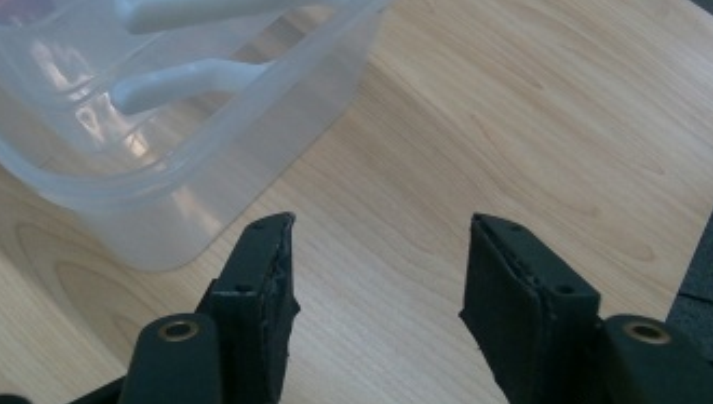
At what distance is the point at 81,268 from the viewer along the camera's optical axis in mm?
220

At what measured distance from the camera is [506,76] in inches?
12.90

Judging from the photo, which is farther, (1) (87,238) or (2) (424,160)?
(2) (424,160)

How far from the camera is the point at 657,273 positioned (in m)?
0.28

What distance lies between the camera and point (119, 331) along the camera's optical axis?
0.21 m

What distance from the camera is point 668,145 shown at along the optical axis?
0.33 metres

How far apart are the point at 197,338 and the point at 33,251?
20.3 cm

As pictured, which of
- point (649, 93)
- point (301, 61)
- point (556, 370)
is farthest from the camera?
point (649, 93)

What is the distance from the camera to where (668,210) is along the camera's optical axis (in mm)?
306

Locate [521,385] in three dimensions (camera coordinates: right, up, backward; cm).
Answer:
(2.8, -3.1, -7.9)

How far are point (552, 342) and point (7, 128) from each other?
0.28 metres

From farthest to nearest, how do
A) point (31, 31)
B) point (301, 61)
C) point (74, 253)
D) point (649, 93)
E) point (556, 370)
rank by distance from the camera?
point (649, 93), point (31, 31), point (74, 253), point (301, 61), point (556, 370)

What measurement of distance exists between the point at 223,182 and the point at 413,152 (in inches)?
4.95

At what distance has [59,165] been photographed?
23.9cm

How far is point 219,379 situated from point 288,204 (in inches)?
7.86

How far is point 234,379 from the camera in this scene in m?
0.07

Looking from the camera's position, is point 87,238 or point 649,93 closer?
point 87,238

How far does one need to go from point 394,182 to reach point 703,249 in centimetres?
112.7

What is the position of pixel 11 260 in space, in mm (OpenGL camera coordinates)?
(-164, -28, -215)

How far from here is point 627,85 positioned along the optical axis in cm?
34.7

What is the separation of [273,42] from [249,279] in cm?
25.6

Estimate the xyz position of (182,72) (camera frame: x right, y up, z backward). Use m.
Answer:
(-0.101, 0.075, -0.272)

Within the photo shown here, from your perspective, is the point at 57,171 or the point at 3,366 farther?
the point at 57,171
